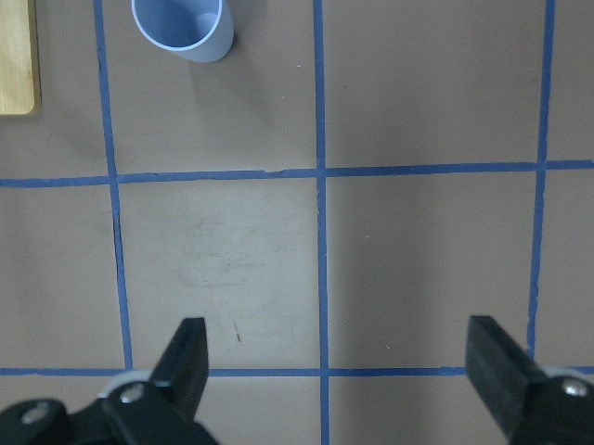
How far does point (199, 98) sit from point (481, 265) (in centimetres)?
36.4

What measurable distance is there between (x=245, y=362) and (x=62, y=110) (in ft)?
1.168

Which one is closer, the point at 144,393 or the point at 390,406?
the point at 144,393

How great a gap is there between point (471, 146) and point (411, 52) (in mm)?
119

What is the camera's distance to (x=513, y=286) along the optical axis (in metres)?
0.488

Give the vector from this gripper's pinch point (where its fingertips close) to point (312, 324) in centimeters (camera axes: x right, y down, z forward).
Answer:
(-0.3, 8.2, 34.8)

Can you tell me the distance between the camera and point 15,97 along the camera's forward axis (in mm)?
475

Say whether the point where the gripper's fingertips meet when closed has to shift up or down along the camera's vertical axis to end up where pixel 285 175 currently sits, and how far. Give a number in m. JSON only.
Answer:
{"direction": "up", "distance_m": 0.089}

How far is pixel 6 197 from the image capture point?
503mm

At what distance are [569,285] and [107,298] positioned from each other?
20.95 inches

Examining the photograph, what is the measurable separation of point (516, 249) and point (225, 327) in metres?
0.343

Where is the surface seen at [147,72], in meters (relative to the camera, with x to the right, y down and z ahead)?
(-0.172, -0.163, 0.475)

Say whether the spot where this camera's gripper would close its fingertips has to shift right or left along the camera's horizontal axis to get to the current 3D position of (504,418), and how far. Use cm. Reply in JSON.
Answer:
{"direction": "right", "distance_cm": 4.2}

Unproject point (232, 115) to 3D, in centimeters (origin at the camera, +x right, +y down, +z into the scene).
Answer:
(-7.9, -11.6, 47.7)

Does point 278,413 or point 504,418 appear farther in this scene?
point 278,413

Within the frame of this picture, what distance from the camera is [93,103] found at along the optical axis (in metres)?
0.482

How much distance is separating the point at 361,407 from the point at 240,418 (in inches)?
5.81

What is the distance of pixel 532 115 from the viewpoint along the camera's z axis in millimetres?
460

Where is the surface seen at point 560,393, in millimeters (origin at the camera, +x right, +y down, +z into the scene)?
(57, 39, 97)

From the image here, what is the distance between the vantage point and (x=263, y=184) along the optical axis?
0.486 m

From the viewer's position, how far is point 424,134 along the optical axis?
1.538 ft

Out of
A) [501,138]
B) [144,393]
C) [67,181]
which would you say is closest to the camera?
[144,393]

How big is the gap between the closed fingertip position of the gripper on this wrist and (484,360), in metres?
0.052

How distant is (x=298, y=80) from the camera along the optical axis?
46.7cm

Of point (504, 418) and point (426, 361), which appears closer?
point (504, 418)

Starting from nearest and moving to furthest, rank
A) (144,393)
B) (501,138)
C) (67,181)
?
(144,393), (501,138), (67,181)

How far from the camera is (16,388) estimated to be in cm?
54.0
